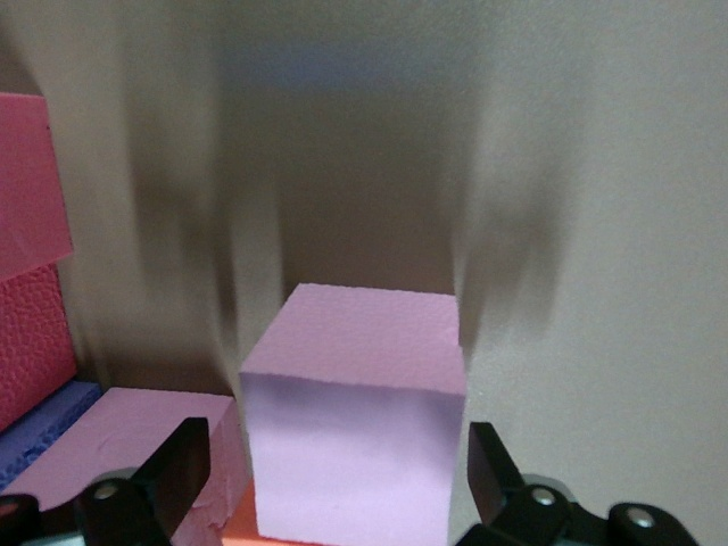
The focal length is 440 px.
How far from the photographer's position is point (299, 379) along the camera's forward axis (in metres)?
0.112

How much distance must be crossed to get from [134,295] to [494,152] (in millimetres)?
150

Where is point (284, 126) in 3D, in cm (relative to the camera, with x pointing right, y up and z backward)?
(-2.8, 5.1, -14.9)

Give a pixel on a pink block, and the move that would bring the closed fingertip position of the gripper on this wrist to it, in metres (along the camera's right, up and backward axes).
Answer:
(355, 415), offset (0.007, 0.027, 0.051)

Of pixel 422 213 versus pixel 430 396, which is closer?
pixel 430 396

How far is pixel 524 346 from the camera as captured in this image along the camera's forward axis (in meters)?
0.167

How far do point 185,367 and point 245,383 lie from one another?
0.296 feet

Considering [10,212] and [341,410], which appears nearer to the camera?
[341,410]

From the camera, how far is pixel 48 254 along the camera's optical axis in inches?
6.47

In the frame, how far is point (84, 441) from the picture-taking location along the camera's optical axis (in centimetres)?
16.9

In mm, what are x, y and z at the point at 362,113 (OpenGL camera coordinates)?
(-2, 54, -144)

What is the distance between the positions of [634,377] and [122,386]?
0.216 metres

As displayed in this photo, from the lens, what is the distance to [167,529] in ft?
0.398

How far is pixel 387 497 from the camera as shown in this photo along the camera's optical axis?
0.403ft

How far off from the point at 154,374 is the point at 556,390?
0.170 metres

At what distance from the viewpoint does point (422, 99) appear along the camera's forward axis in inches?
5.53

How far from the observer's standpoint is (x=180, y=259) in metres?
0.172

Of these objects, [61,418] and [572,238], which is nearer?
[572,238]
